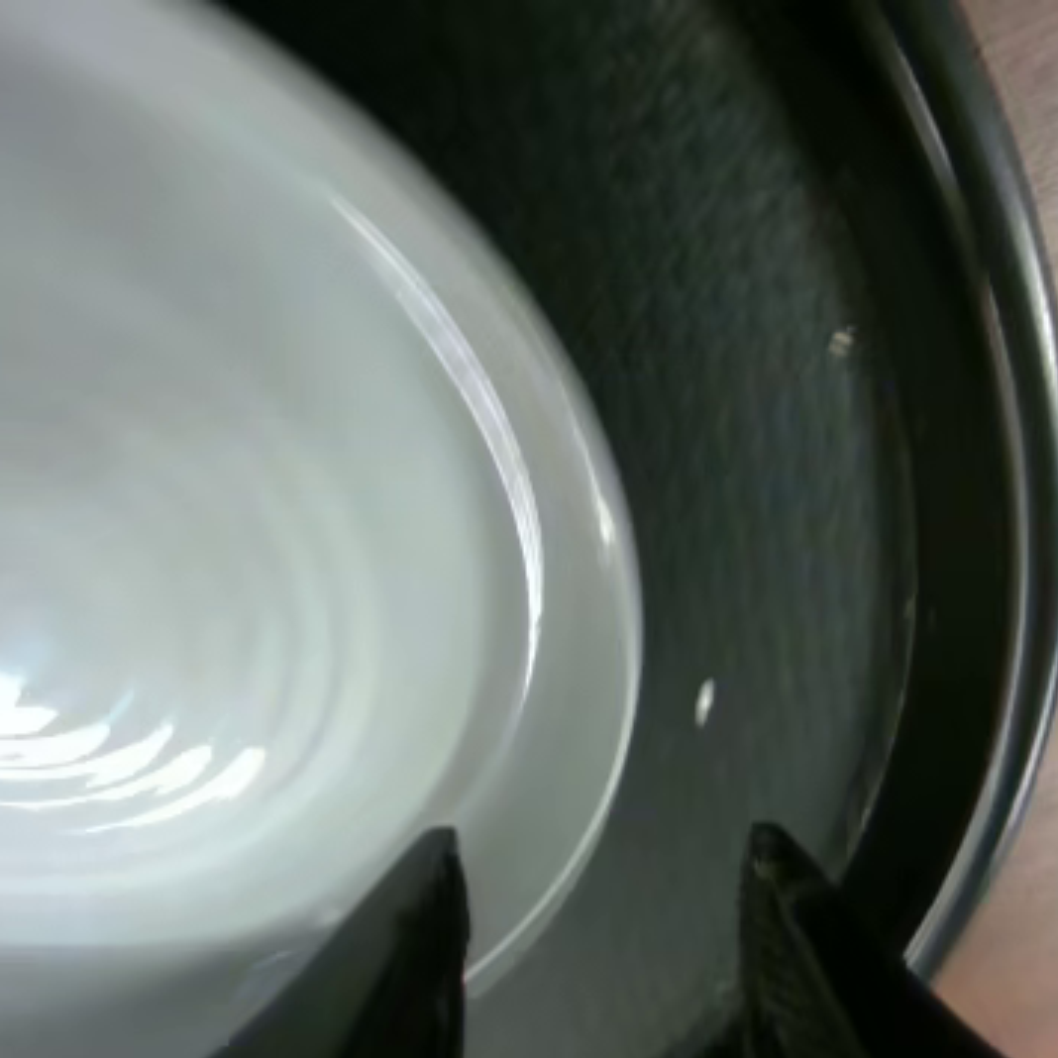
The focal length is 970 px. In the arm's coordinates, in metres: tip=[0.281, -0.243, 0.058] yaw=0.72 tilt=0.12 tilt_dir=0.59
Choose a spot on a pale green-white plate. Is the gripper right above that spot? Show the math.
Pale green-white plate: pixel (49, 506)
Going straight down, the gripper lands at: (559, 573)
Offset right in the image ≈ -0.071 m
Offset up in the image ≈ 0.016 m
Image right, in the arm's axes = (cos(yaw), sin(yaw)) = (cos(0.72), sin(0.72)) = (0.752, 0.659)
Image up, in the arm's axes = (-sin(yaw), cos(yaw)) = (-0.659, 0.752)
Move = offset right · image right + offset up · image up = -0.071 · (0.752, 0.659) + 0.016 · (-0.659, 0.752) = (-0.064, -0.035) m
New position = tip + move = (0.281, -0.243) + (-0.064, -0.035) = (0.217, -0.278) m
Length of the move = √((-0.064)² + (-0.035)²) = 0.073 m
Lined up (within 0.02 m)? 0.073 ≥ 0.02, so no
